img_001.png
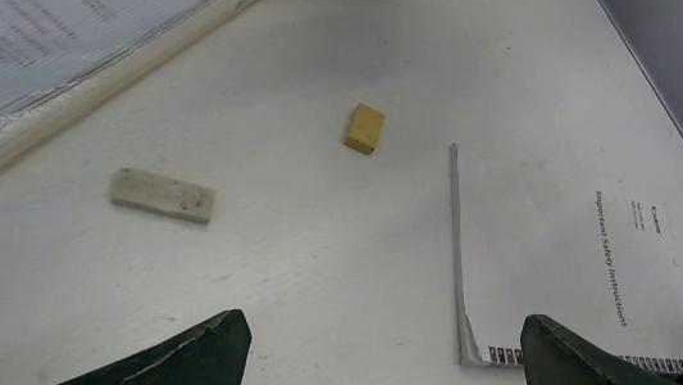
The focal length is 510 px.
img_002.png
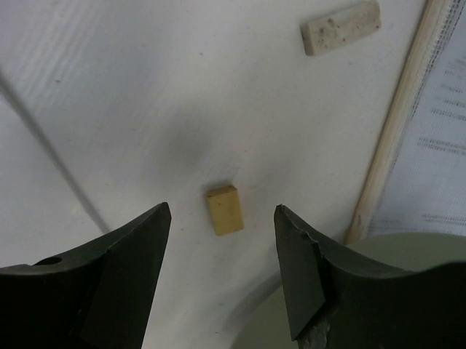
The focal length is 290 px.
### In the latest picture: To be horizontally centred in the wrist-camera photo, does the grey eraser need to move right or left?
left

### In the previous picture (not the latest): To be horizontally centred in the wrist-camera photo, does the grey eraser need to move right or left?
right

